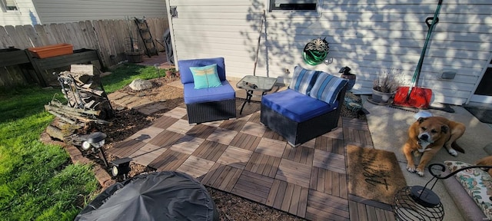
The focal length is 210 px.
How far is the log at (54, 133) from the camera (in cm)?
364.5
